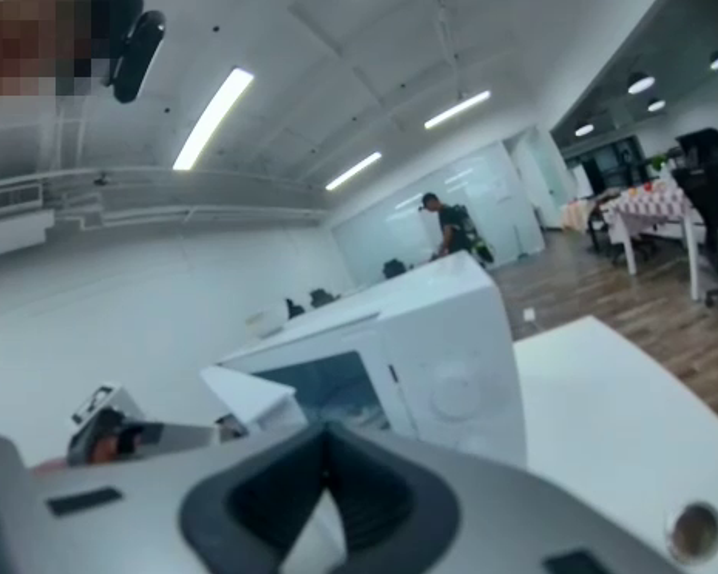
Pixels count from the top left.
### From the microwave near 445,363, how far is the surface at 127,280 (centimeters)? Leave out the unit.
349

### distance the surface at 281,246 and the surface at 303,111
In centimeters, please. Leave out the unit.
251

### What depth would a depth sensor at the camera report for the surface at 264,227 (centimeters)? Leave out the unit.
435

